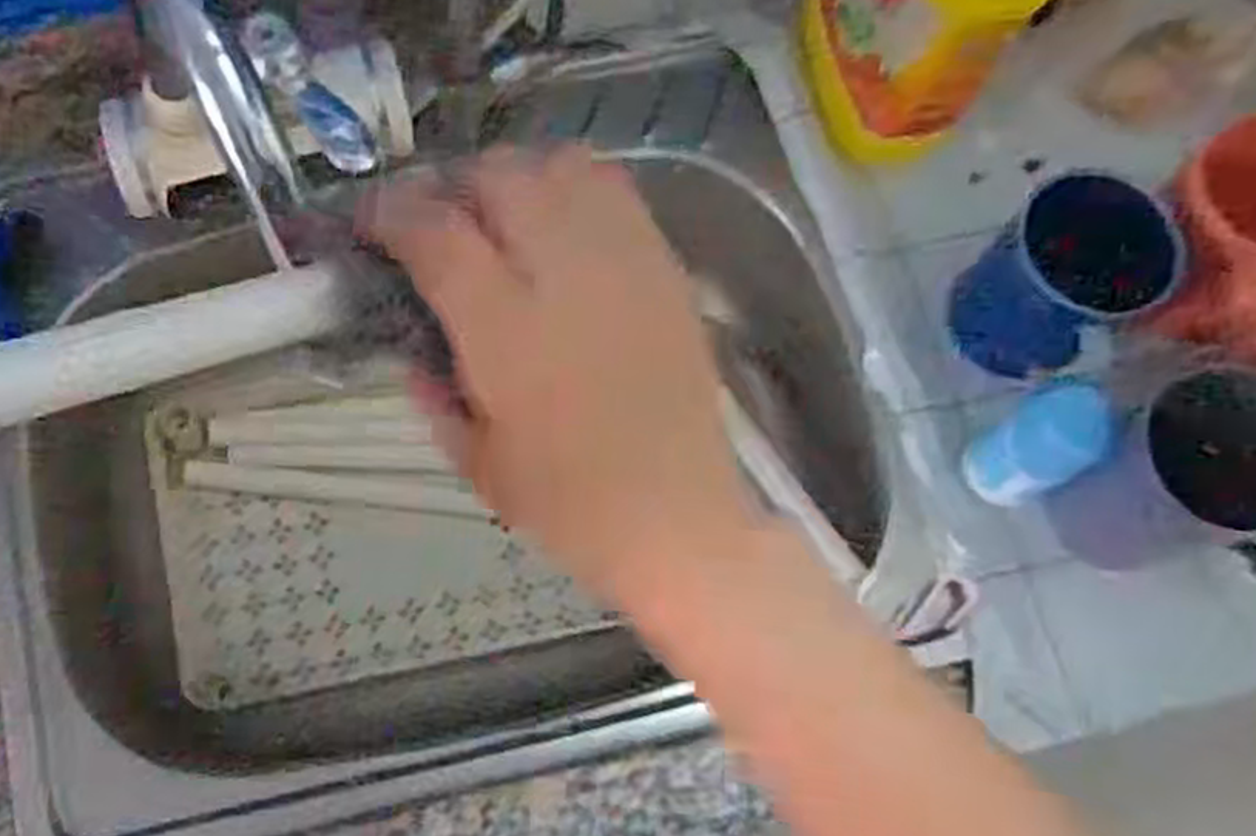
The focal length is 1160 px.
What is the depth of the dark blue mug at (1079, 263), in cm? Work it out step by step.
Edge pixels: (952, 341), (1161, 203)
Real size ≈ 13.6 cm
Apparent size = √((1161 − 952)² + (341 − 203)²) = 250 px
Distance = focal length × real size ÷ apparent size = 1160 × 13.6 ÷ 250 = 63.1 cm
